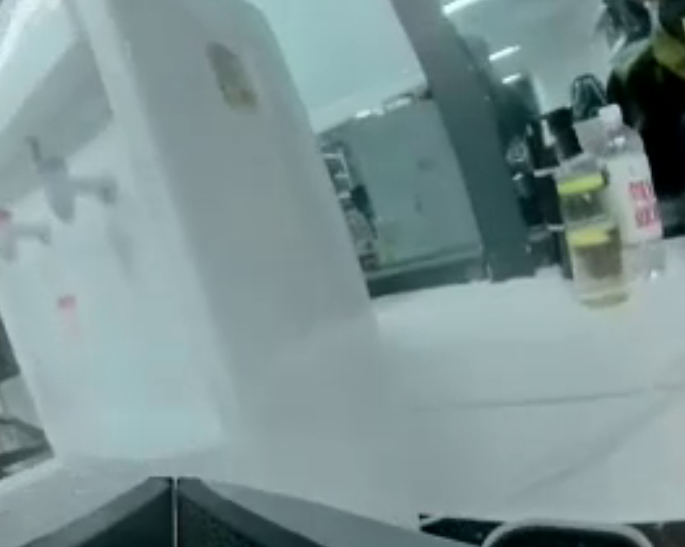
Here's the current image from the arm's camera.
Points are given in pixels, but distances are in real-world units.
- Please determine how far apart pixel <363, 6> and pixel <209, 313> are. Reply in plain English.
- Pixel <363, 6> and pixel <209, 313> sit about 810 millimeters from each other.
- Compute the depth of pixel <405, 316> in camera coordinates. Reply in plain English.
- The depth at pixel <405, 316> is 718 millimeters.
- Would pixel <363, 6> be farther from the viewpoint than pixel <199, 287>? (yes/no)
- Yes.
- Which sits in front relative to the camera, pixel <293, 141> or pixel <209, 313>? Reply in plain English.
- Out of pixel <293, 141> and pixel <209, 313>, closest to the camera is pixel <209, 313>.
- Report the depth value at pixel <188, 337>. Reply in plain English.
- The distance from the camera to pixel <188, 337> is 208 millimeters.
